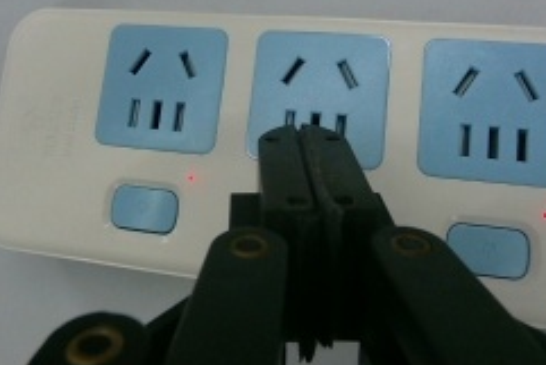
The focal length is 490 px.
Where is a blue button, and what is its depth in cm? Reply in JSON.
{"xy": [143, 205], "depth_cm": 12.7}
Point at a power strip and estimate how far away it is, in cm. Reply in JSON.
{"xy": [483, 114], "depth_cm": 11.5}
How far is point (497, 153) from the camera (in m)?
0.114
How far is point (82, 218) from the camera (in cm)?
13.0
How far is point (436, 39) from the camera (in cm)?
12.0
